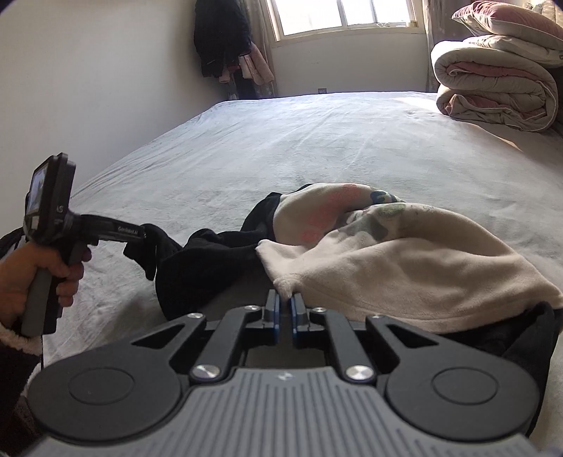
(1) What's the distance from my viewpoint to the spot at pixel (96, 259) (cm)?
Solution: About 44.0 centimetres.
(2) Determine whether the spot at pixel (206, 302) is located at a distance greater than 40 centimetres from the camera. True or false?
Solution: False.
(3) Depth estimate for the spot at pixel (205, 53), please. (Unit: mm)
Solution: About 2015 millimetres.
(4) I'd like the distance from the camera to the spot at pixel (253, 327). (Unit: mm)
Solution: About 93 millimetres.
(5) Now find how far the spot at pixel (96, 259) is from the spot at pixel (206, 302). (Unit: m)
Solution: About 0.357 metres.
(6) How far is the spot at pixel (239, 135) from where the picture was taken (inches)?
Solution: About 36.0 inches.
